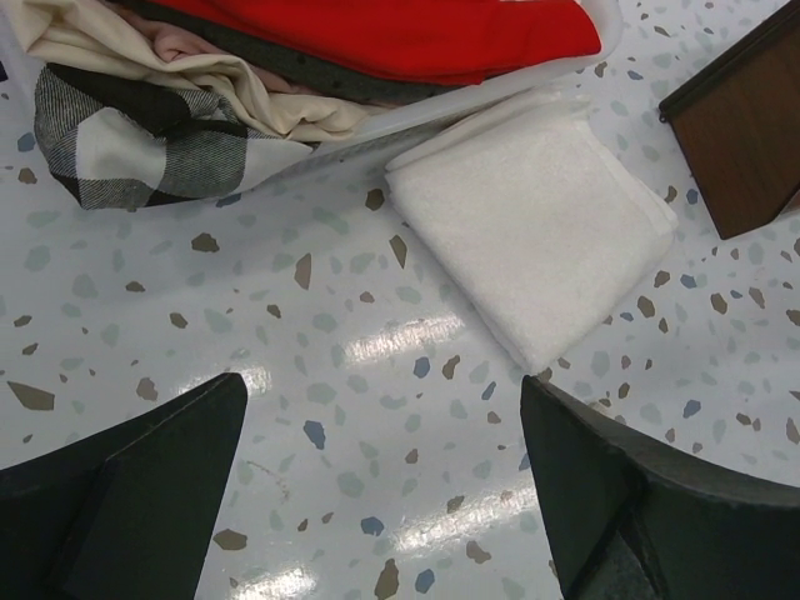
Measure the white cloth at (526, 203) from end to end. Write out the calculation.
Physical span ~ 18.1 cm
Edges: (461, 121), (611, 309)
Apparent span = sqrt((611 - 461)**2 + (309 - 121)**2) = 241 px
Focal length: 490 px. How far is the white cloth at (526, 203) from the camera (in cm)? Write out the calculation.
Distance from the camera = focal length * physical span / apparent span = 490 * 18.1 / 241 = 36.8 cm
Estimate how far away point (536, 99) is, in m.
0.381
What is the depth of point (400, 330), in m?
0.364
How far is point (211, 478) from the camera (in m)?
0.121
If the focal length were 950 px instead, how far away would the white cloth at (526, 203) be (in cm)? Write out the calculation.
Distance from the camera = focal length * physical span / apparent span = 950 * 18.1 / 241 = 71.3 cm
